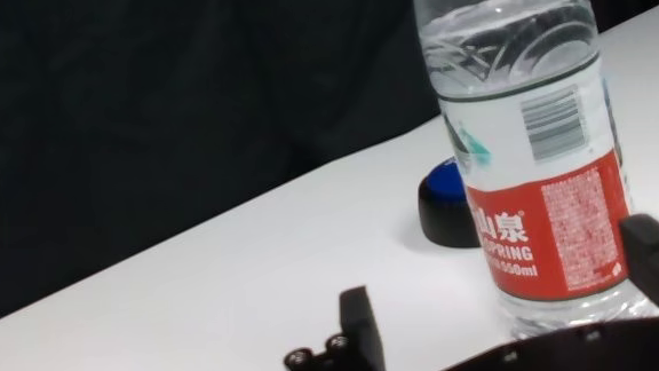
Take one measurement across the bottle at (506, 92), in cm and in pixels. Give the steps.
Actual span ≈ 5.9 cm
Edge pixels: (440, 105), (599, 74)
Apparent span = √((599 − 440)² + (105 − 74)²) = 162 px
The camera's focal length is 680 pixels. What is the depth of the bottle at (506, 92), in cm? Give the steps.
Distance = focal length × actual span / apparent span = 680 × 5.9 / 162 = 24.8 cm
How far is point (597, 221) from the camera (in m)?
0.27
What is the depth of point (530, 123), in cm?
25.1
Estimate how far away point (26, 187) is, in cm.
53.3
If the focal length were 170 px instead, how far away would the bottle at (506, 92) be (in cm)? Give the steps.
Distance = focal length × actual span / apparent span = 170 × 5.9 / 162 = 6.2 cm
